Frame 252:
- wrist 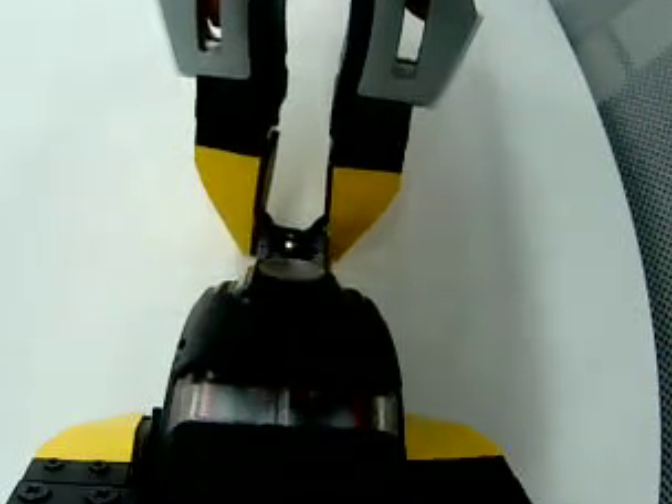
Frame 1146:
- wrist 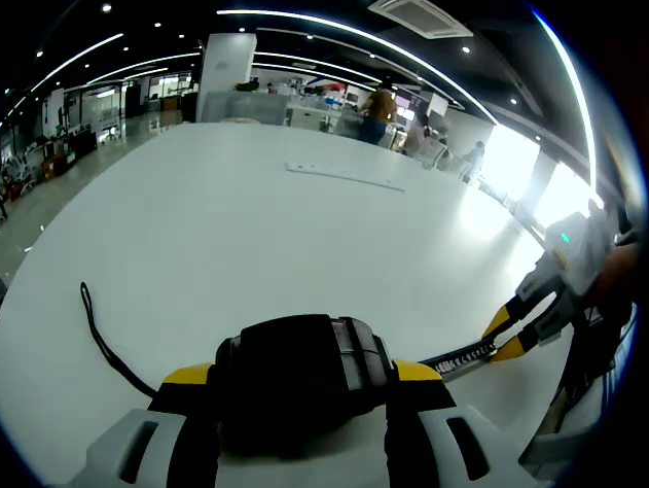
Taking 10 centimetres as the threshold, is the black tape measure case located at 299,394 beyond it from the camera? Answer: Nope
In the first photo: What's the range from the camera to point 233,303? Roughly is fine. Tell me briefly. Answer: It's about 9 centimetres away.
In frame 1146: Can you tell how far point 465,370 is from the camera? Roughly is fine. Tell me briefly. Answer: Its depth is about 16 centimetres.
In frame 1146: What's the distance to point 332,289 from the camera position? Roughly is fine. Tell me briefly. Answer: 21 centimetres, roughly.
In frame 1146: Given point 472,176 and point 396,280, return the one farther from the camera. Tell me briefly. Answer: My answer is point 472,176.
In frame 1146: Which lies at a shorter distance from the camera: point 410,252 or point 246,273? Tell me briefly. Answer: Point 246,273 is the nearer one.
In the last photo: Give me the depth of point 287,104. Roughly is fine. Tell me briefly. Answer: Around 101 centimetres.
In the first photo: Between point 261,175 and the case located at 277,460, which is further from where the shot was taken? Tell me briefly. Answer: That's point 261,175.
